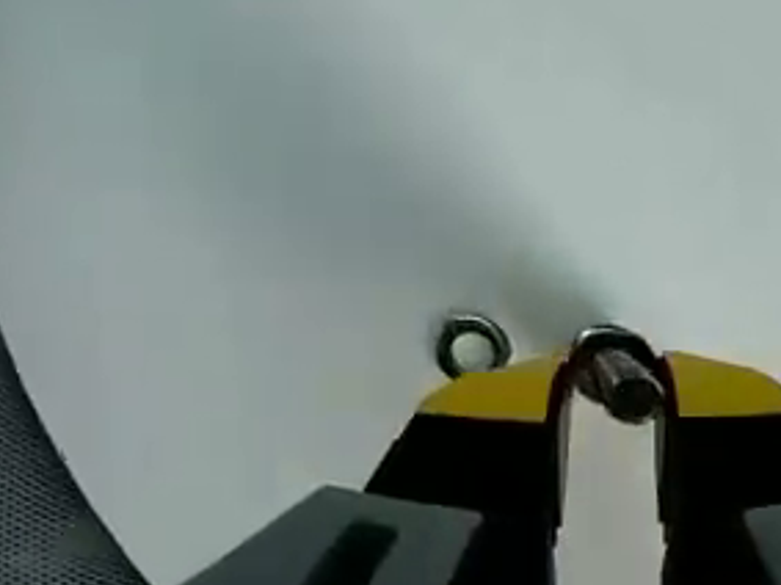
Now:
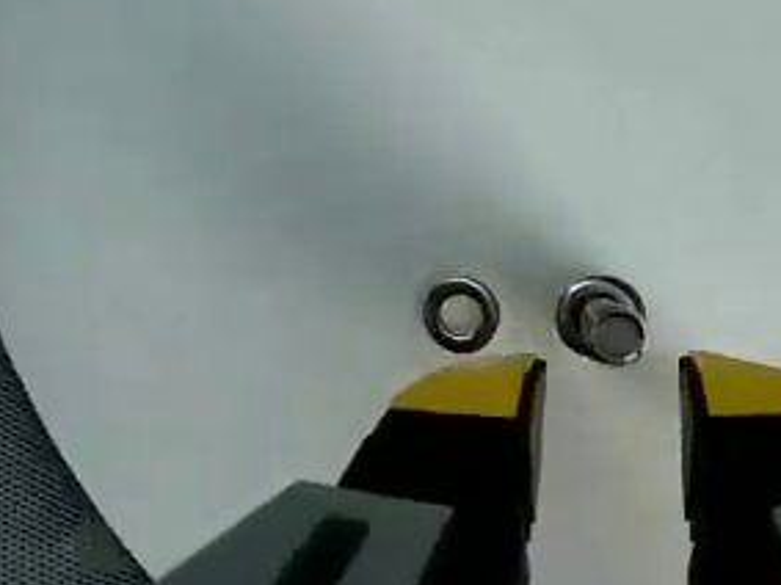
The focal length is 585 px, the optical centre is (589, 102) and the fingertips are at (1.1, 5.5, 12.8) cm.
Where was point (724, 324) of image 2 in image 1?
[711, 335]
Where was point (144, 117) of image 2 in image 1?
[158, 130]
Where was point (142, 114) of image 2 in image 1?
[156, 127]
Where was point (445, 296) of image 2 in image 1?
[456, 333]
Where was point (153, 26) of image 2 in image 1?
[170, 39]
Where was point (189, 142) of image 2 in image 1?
[203, 159]
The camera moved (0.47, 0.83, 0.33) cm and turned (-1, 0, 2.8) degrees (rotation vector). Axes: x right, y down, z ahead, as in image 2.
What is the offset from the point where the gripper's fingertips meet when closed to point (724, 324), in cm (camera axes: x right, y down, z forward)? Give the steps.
Same point in image 1: (711, 335)
Lens distortion: too large to triangulate
Estimated depth ≈ 13.7 cm
Right of the camera ≈ 3.4 cm
Down from the camera ≈ 5.6 cm
Offset = (right, down, depth) − fingertips = (3.4, 5.6, 13.7) − (1.1, 5.5, 12.8) = (2.3, 0.1, 0.9) cm
Between the fingers? maybe
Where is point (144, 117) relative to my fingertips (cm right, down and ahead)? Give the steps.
Same point in image 1: (158, 130)
Lens distortion: too large to triangulate
Estimated depth ≈ 14.9 cm
Right of the camera ≈ -14.4 cm
Down from the camera ≈ 0.5 cm
Offset = (right, down, depth) − fingertips = (-14.4, 0.5, 14.9) − (1.1, 5.5, 12.8) = (-15.5, -5.0, 2.1) cm
Between the fingers? no
